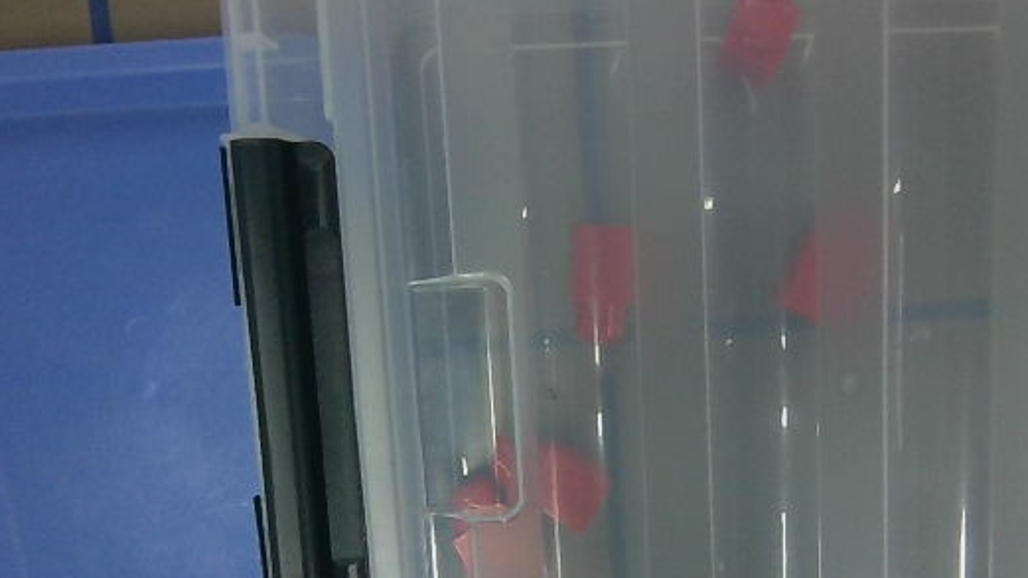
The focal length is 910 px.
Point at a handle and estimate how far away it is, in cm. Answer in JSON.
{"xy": [279, 182], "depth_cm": 29.6}
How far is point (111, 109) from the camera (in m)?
0.450
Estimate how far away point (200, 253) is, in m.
0.464
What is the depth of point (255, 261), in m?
0.298
